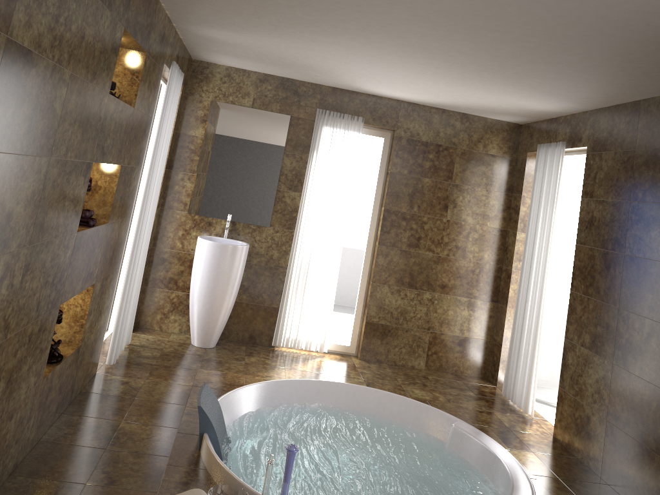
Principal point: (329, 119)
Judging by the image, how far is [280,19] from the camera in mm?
3528

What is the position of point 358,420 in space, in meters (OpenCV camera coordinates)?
(0.18, 1.94, 3.58)

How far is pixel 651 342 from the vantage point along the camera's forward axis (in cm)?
336

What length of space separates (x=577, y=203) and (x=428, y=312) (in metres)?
1.73

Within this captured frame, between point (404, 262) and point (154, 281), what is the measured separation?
233 centimetres

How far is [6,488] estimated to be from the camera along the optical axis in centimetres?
240

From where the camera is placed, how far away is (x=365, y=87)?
5.20 meters

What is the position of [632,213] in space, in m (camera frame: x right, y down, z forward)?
(2.04, 0.63, 3.75)

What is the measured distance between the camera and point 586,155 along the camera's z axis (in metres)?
4.42

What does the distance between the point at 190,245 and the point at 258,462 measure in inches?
100

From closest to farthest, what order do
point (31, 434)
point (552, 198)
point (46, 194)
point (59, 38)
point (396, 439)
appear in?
point (59, 38)
point (46, 194)
point (31, 434)
point (396, 439)
point (552, 198)

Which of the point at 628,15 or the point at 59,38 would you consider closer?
the point at 59,38

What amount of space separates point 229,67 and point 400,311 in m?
2.85

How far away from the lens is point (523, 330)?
187 inches

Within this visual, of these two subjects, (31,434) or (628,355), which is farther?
(628,355)

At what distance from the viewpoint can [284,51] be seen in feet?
14.3

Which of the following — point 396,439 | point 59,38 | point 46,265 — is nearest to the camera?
point 59,38

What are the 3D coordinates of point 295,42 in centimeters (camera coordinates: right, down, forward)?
(-25, -56, 402)

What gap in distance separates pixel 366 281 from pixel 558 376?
1.89 meters

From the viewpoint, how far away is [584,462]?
148 inches

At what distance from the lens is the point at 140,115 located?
11.9ft

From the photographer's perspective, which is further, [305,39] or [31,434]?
[305,39]

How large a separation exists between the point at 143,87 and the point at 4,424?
1951 millimetres
